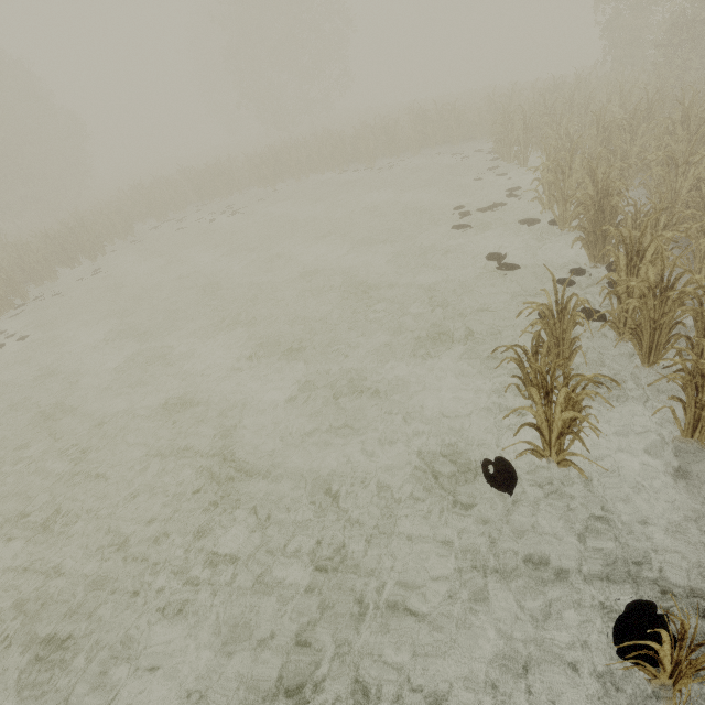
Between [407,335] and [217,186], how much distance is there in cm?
1853

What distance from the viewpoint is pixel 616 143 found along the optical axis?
7.84 metres

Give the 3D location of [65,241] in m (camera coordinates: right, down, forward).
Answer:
(-13.22, -5.10, 16.23)

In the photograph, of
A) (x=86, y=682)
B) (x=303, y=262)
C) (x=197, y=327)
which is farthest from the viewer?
(x=303, y=262)

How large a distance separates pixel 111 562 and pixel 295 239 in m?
11.1

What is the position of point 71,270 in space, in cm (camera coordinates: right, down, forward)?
(-1357, -396, 1700)

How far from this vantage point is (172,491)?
5660 millimetres

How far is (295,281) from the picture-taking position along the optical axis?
34.7 feet

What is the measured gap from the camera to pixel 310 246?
12500 mm

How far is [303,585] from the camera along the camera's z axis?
413 cm

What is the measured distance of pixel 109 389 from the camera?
27.6 ft

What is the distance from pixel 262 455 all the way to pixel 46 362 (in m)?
8.67

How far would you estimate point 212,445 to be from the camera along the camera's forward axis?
6246 millimetres

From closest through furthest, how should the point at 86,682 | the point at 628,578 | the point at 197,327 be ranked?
1. the point at 628,578
2. the point at 86,682
3. the point at 197,327

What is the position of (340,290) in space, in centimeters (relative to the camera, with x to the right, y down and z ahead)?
(-31, -168, 950)

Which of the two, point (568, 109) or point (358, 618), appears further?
point (568, 109)

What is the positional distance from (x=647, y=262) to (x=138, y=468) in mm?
8335

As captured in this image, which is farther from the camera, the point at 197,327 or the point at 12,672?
the point at 197,327

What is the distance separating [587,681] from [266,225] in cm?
1628

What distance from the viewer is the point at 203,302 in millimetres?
10961

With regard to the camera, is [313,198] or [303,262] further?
[313,198]

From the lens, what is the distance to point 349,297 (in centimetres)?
907
